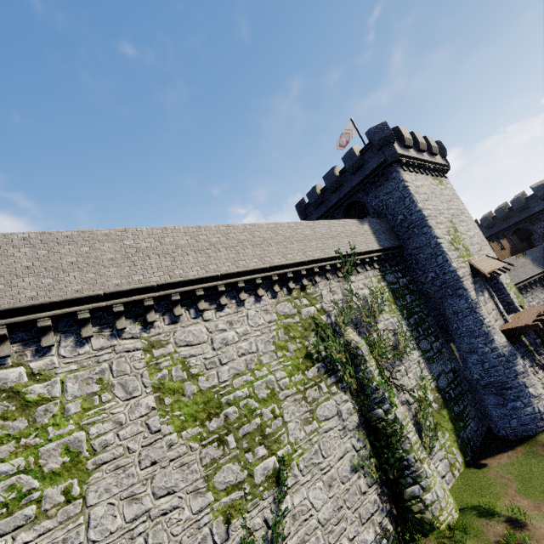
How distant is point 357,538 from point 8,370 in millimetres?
13764

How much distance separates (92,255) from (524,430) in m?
24.2

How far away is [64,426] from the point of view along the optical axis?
784cm

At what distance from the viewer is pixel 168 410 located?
30.6 feet

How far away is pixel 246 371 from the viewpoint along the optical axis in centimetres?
1128

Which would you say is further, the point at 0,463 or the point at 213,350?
the point at 213,350

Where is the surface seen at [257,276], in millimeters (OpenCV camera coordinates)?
(-713, 224, 13039)

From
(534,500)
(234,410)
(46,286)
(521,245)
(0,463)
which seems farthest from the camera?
(521,245)

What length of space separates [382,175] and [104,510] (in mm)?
24333

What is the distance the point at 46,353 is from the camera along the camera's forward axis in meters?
8.29

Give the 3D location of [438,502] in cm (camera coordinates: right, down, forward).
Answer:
(729, 1012, 1193)

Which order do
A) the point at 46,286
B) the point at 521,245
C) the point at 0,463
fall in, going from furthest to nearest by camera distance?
the point at 521,245
the point at 46,286
the point at 0,463

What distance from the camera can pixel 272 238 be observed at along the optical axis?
1452 cm

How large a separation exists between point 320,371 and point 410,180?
16882 mm

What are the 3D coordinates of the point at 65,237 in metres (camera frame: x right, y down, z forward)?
(-7.15, -1.19, 9.40)

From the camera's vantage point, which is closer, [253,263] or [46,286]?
[46,286]

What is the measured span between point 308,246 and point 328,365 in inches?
256

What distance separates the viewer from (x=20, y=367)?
7.88 m

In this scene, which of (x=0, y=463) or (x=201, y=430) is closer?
(x=0, y=463)

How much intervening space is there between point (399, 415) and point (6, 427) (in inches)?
587

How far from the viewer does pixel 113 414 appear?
8.52m

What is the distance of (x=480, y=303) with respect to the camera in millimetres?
18562

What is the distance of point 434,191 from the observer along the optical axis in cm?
2316
